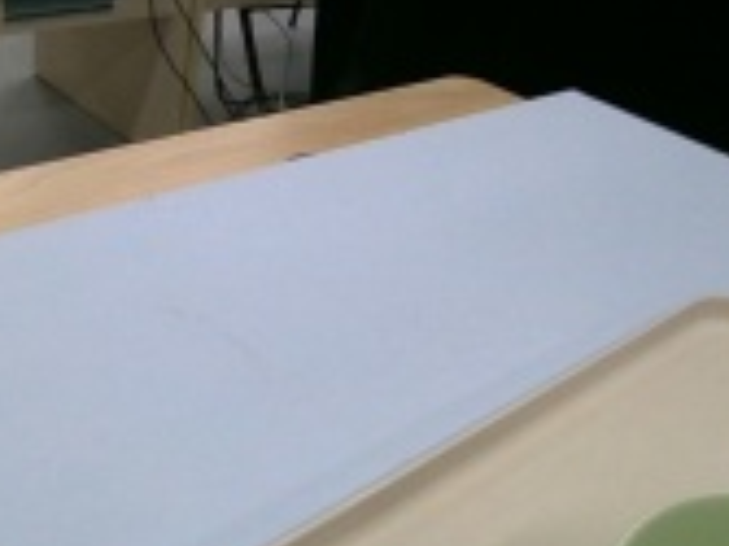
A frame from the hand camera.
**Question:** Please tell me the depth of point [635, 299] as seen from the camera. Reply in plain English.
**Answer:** 487 mm from the camera.

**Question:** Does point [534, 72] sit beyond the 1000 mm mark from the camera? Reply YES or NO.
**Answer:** YES

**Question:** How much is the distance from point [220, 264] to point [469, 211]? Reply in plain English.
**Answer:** They're about 163 mm apart.

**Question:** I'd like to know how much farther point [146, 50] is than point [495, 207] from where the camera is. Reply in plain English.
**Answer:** by 1226 mm

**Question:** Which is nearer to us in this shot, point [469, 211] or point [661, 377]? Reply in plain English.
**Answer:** Pretty sure it's point [661, 377].

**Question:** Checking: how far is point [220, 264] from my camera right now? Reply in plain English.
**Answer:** Looks like 444 mm.

